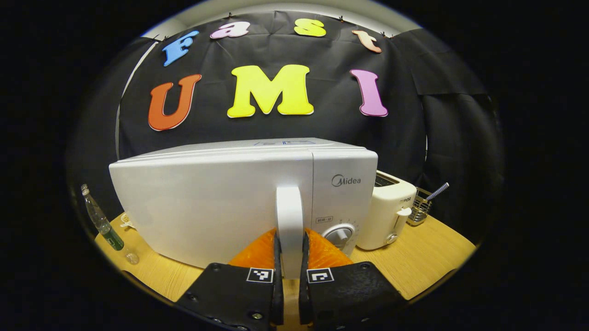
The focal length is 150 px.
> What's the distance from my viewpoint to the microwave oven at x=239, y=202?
It's 4.8 in away.
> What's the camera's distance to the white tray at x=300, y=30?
I can't answer that: there isn't a white tray in the photo.
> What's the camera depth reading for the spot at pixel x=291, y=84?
I'd say 19.8 in.
